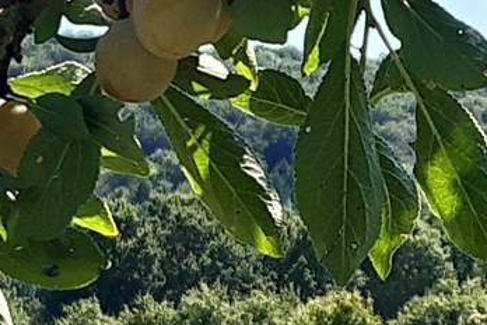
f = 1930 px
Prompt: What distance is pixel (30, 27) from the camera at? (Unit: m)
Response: about 0.485 metres

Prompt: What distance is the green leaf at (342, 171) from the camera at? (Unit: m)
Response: about 0.481 metres

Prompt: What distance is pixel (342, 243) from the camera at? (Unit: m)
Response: about 0.480 metres

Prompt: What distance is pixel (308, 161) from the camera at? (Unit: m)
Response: about 0.481 metres

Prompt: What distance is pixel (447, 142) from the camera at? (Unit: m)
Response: about 0.493 metres

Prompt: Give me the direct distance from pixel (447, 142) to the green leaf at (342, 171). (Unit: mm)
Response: about 30 millimetres

